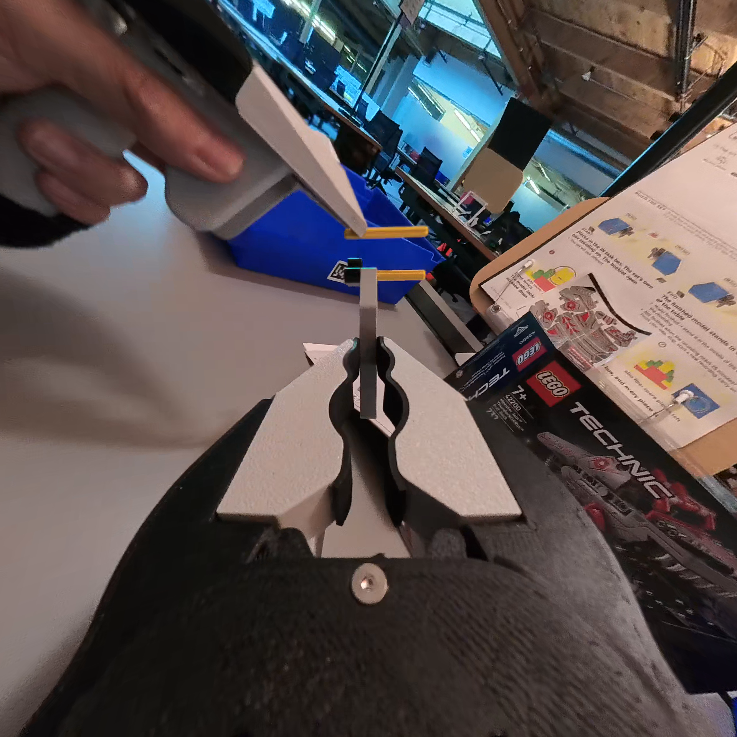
<question>How far is the grey beam seen at (367, 339) from me, looking through this camera in centimeters? Format: JSON</question>
<answer>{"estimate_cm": 13.8}</answer>
<question>Do you think the point at (114, 734) or the point at (463, 301) is closer to the camera? Format: JSON</question>
<answer>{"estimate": "point at (114, 734)"}</answer>
<question>Compute the norm of the vector from the grey beam seen at (367, 339) to the point at (444, 236). [centimeters] Format: JSON</question>
<answer>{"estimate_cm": 209.7}</answer>
<question>Estimate how far from the lens the point at (418, 490) is. [centimeters] Format: JSON</question>
<answer>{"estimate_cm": 6.8}</answer>
<question>Distance between the point at (625, 722) and the point at (271, 502) please
[centimeters] Format: JSON</question>
<answer>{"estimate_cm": 6.1}</answer>
<question>What's the depth to the point at (625, 722) in centimeters? Format: JSON</question>
<answer>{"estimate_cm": 3.8}</answer>
<question>Any idea how far the point at (217, 275) is from the point at (463, 301) in centimeters? Format: JSON</question>
<answer>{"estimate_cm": 258.9}</answer>
<question>Judge whether the point at (271, 502) lies more than 4 cm away from the camera. Format: JSON</question>
<answer>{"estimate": true}</answer>
